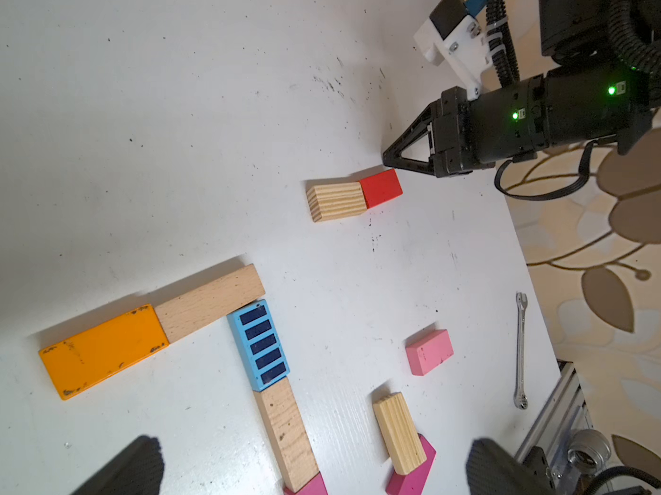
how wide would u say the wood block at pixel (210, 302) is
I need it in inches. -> 1.0 inches
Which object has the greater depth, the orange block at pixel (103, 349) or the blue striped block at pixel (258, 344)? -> the blue striped block
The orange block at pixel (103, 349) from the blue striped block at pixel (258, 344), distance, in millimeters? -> 95 millimeters
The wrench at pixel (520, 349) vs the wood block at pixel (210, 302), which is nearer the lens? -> the wood block
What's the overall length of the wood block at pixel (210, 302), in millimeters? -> 73 millimeters
